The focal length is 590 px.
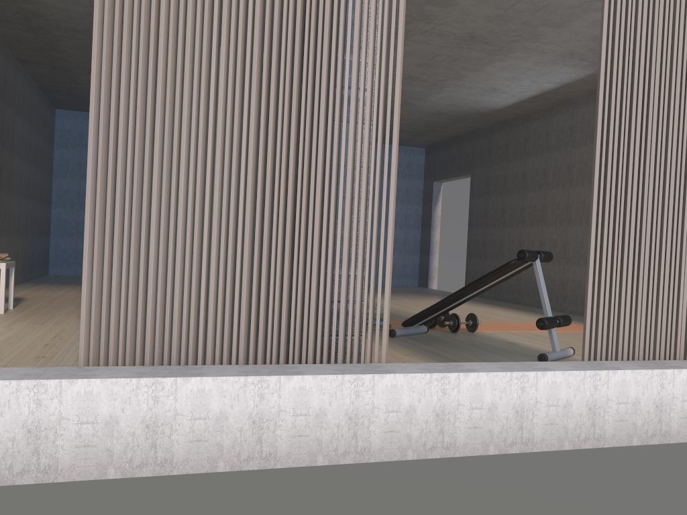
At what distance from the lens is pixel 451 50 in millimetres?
6076

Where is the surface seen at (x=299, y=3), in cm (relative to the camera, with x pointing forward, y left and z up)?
(217, 16, 93)

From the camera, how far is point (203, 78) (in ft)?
6.82

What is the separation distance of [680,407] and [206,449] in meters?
1.94

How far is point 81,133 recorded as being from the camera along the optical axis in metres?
10.0

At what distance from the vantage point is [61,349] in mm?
3579

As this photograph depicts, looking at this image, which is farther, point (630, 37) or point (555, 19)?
point (555, 19)

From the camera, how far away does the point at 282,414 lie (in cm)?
199

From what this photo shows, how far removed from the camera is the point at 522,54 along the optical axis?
20.0 ft

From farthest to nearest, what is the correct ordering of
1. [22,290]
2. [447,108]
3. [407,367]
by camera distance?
[447,108], [22,290], [407,367]

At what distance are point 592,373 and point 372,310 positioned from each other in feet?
2.99

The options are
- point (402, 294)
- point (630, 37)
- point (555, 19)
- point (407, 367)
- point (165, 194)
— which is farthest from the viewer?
point (402, 294)

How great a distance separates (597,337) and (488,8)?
3.41 m

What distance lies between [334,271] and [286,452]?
0.99 metres

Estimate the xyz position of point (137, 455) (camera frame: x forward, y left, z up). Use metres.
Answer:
(1.85, 0.64, -0.62)

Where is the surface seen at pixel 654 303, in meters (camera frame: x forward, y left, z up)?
(2.70, -1.41, -0.21)

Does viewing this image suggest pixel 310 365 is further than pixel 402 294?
No

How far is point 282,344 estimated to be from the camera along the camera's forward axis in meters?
2.19

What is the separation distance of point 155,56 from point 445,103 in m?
6.68

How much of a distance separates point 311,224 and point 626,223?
1444 millimetres

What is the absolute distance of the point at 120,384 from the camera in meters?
1.83

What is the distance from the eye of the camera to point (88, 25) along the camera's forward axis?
589 cm

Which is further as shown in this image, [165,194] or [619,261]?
[619,261]
